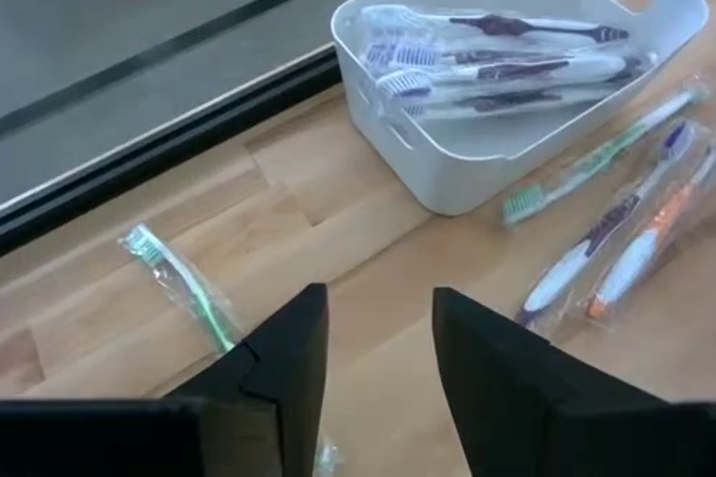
Prompt: can u tell if the green brush at pixel (185, 284) is left or right of gripper
Response: left

Prompt: From the camera, how far is the green brush at pixel (185, 284) (metres)? Just the number.
Response: 0.292

